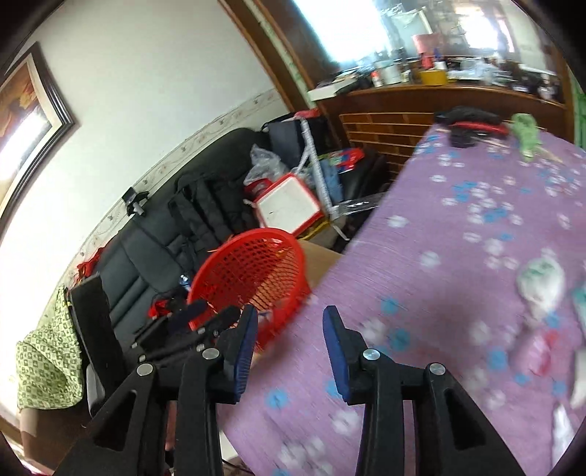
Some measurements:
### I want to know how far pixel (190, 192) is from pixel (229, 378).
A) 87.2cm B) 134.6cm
A)

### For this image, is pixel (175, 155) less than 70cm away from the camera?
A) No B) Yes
A)

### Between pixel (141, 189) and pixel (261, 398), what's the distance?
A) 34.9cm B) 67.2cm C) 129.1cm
C)

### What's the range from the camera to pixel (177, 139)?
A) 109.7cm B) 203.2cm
A)

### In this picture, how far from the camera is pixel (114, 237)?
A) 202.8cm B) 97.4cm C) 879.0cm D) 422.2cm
B)

